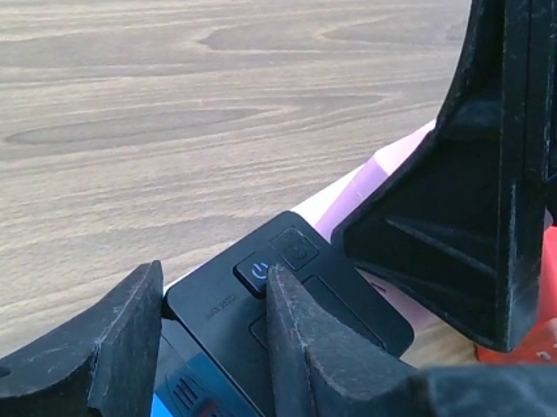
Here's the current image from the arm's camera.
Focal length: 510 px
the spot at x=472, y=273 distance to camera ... 15 cm.
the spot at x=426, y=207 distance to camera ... 16 cm.
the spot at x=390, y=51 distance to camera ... 43 cm.
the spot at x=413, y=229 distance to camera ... 16 cm.
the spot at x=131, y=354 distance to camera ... 10 cm.
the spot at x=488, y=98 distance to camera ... 13 cm.
